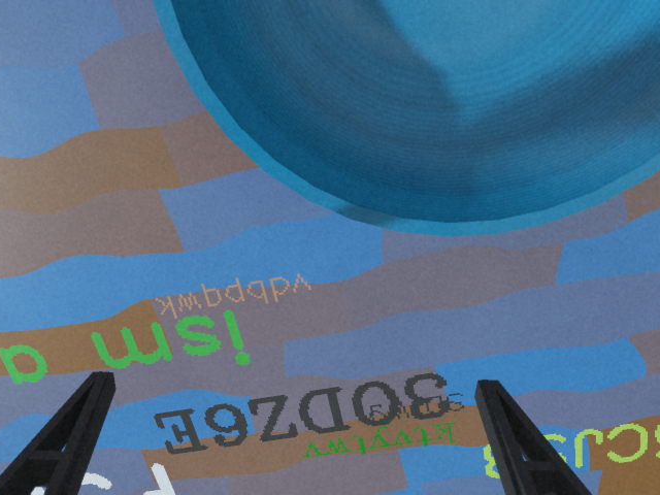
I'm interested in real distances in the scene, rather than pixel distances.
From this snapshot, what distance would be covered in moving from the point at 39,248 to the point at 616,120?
0.440 ft

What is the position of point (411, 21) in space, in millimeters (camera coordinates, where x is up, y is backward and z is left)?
(46, -135, -16)

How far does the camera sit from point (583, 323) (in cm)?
17.5

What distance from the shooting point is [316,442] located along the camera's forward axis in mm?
194

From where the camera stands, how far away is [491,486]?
0.203 metres

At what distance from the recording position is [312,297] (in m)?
0.170

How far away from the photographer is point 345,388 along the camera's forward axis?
0.185 meters

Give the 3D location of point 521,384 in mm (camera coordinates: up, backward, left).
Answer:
(-38, -185, -52)

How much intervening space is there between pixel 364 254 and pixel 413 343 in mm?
31

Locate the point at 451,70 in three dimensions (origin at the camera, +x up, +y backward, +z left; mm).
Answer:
(37, -140, -25)

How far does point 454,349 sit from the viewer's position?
0.586 ft

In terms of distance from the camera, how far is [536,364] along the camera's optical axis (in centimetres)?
18.1

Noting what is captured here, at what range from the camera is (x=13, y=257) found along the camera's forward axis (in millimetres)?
163

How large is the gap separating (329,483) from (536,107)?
0.127 meters

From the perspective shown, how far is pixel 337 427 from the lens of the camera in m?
0.191
